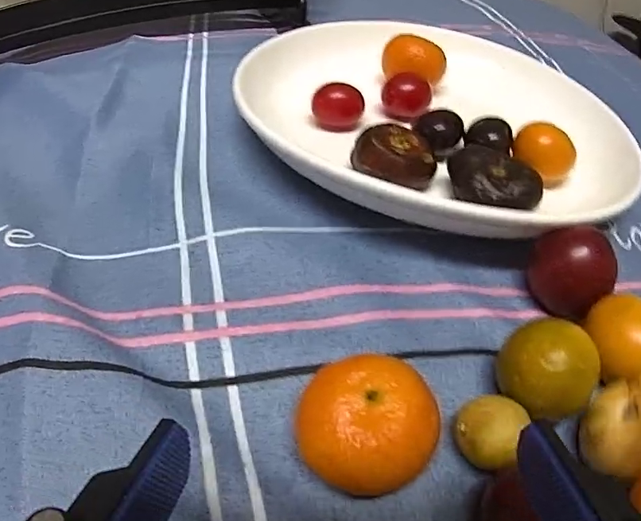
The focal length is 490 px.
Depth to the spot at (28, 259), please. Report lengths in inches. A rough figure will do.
About 7 in
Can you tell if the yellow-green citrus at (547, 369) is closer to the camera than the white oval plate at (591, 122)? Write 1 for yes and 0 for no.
1
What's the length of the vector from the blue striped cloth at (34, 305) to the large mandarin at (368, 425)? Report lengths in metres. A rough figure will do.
About 0.13 m
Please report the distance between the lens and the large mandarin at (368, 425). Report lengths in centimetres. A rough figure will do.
About 13 cm
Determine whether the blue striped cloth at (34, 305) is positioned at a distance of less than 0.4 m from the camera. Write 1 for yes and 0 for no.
1
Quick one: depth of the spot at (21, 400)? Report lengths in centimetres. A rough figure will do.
About 15 cm
